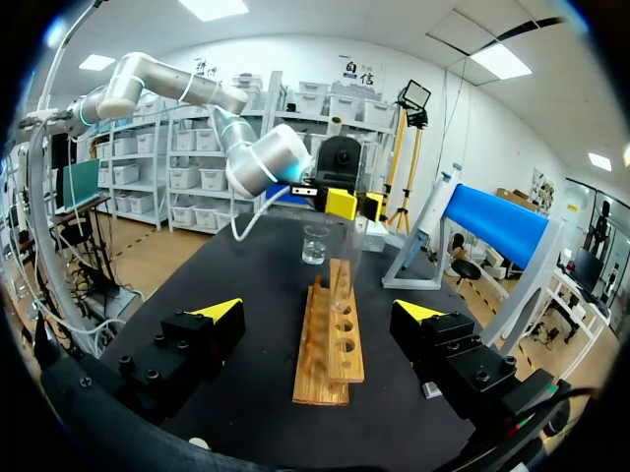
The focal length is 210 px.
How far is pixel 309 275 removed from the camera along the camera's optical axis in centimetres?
46.8

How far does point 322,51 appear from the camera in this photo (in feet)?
5.909

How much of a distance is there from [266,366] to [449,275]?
2434 mm

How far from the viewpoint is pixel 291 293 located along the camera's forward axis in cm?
40.0

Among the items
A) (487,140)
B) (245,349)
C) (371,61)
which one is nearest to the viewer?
(245,349)

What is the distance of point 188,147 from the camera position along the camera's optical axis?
1.792 metres

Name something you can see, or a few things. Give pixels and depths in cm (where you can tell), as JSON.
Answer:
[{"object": "rack", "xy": [332, 348], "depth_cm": 19.3}, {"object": "glass beaker", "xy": [315, 245]}]

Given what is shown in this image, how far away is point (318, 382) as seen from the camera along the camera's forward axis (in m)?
0.211

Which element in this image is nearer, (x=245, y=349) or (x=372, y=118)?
(x=245, y=349)

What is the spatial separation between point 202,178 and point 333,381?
2.249 metres

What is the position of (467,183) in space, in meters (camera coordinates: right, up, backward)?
(2.071, 0.660, -2.325)

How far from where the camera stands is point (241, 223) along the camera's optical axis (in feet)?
2.307

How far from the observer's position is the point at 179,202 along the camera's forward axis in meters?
2.187

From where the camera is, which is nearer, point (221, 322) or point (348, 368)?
point (221, 322)

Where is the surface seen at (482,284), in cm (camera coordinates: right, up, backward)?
(201.5, -66.9, -191.0)

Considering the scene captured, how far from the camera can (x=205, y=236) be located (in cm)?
213.3

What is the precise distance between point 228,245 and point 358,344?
0.459 m

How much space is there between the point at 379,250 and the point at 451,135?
2.511 m
